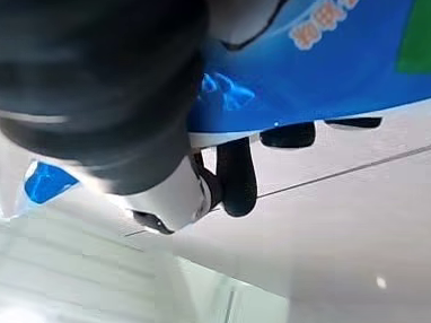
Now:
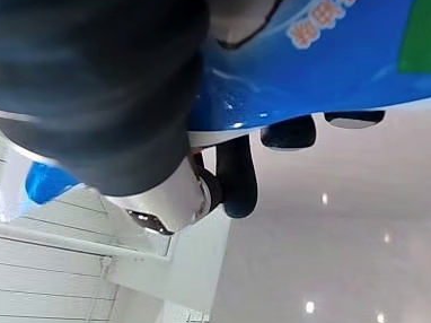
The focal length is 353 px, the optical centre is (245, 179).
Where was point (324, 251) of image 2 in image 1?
out of view
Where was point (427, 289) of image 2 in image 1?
out of view
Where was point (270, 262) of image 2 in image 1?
out of view
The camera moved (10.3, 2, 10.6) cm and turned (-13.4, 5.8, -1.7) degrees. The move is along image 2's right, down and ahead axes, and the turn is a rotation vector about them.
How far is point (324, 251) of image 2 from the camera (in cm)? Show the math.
Match in image 1: out of view, so can't triangulate
Estimated depth ≈ 175.1 cm
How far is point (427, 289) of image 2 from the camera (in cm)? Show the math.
Match in image 1: out of view, so can't triangulate
Estimated depth ≈ 143.7 cm
